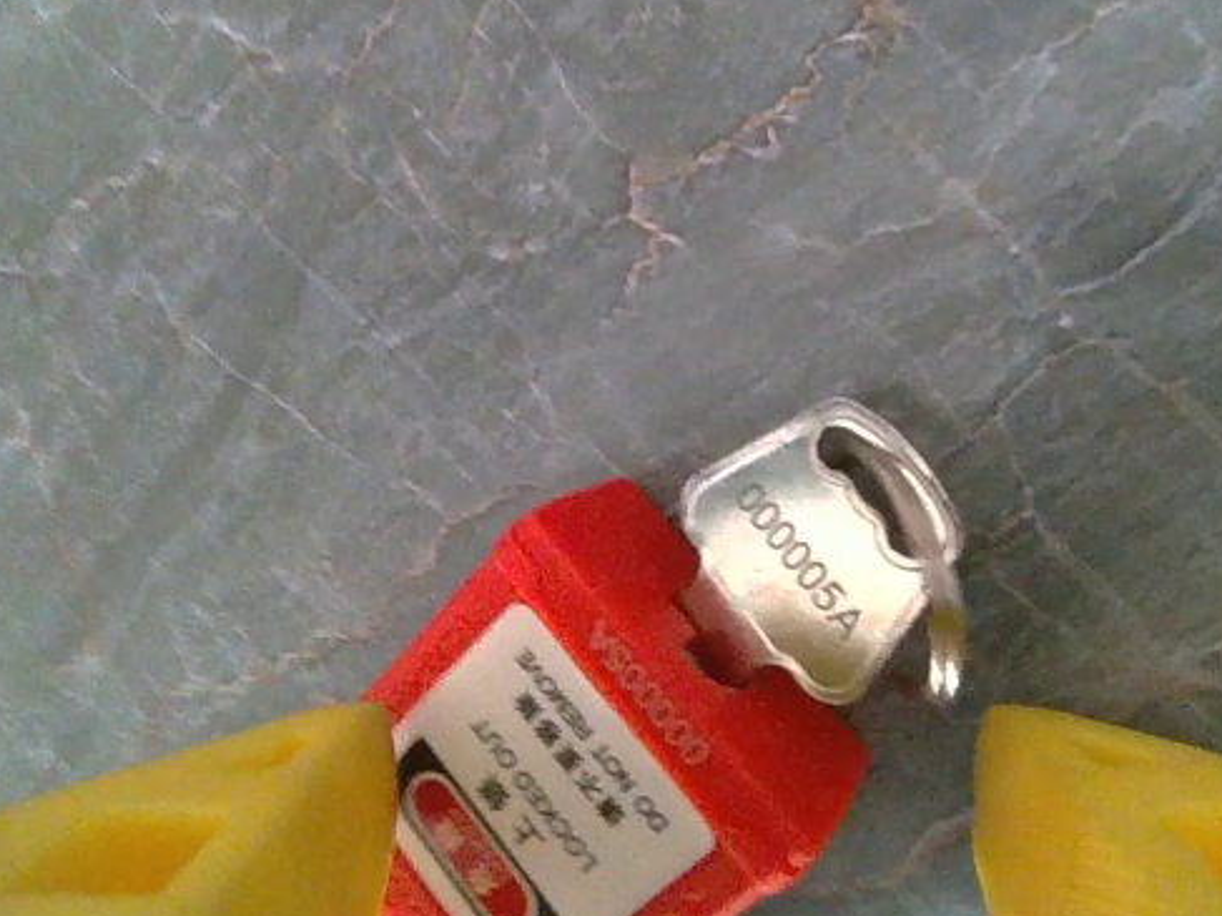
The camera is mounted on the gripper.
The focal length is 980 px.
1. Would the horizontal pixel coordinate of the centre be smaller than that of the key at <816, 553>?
yes
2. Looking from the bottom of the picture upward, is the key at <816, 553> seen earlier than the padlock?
no
